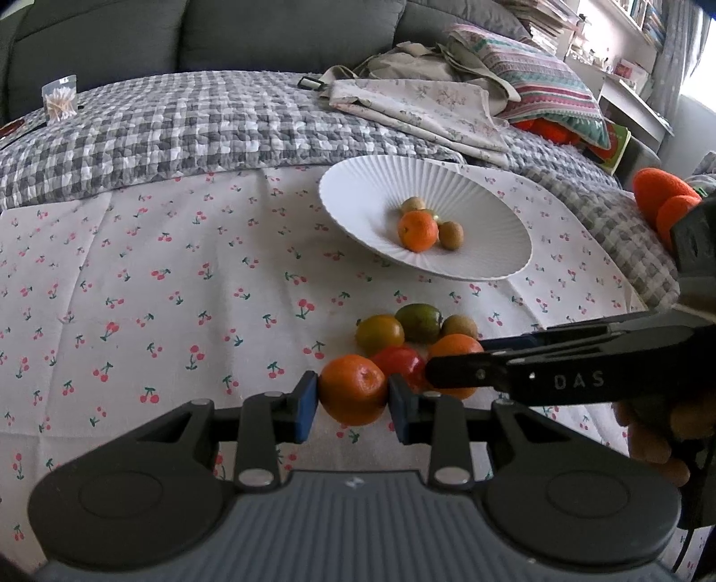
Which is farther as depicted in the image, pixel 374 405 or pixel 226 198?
pixel 226 198

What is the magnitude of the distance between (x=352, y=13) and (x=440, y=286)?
2.694ft

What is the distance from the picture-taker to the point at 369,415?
135 millimetres

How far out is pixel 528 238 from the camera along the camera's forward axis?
294 millimetres

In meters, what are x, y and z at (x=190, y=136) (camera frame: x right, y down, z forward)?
(-0.196, -0.198, 0.331)

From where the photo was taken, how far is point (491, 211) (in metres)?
0.340

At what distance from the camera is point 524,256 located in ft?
0.899

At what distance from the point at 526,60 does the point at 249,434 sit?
862 millimetres

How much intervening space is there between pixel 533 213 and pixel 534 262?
104 mm

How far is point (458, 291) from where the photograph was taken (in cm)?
27.9

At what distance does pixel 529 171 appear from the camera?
18.54 inches

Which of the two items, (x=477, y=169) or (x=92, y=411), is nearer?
(x=92, y=411)

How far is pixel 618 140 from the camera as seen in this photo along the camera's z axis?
595 mm

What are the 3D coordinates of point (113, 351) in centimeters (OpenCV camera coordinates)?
(-16.8, 3.6, 18.7)

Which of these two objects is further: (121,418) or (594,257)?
(594,257)

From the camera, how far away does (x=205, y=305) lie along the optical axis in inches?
8.97

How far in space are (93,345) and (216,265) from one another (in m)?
0.120

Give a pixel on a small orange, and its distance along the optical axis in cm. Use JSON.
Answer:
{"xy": [354, 388], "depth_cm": 13.4}
